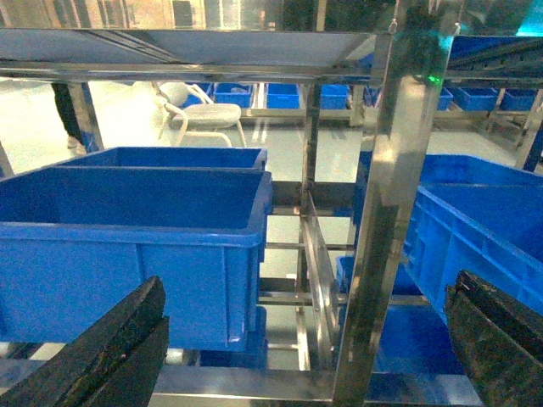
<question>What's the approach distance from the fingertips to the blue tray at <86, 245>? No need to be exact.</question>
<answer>24 centimeters</answer>
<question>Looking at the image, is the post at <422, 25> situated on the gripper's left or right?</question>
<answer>Right</answer>
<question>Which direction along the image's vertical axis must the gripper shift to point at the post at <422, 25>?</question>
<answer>Up</answer>
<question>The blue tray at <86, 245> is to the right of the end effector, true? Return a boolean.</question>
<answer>False</answer>
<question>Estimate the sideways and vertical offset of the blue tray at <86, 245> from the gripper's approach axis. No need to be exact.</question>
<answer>Left: 23 centimeters, down: 16 centimeters</answer>
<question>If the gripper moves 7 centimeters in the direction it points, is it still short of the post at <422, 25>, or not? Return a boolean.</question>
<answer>True</answer>
